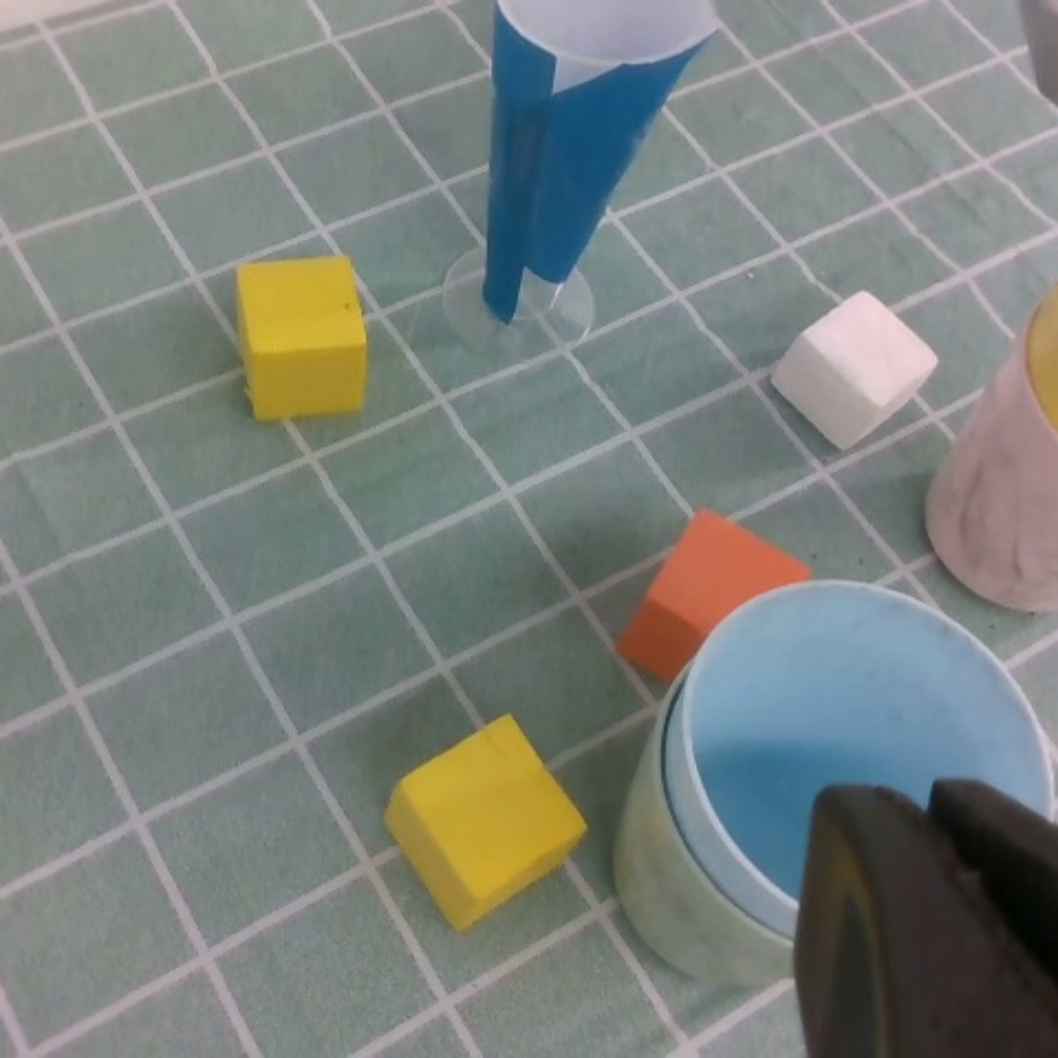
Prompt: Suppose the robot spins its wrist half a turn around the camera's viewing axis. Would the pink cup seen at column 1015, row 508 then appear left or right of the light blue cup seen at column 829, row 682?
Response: Left

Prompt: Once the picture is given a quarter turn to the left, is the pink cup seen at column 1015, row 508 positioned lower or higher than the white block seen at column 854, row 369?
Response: Higher

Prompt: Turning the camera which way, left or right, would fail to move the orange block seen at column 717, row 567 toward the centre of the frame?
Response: Left

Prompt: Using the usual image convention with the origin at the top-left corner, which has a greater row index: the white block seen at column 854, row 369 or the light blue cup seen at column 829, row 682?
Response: The light blue cup

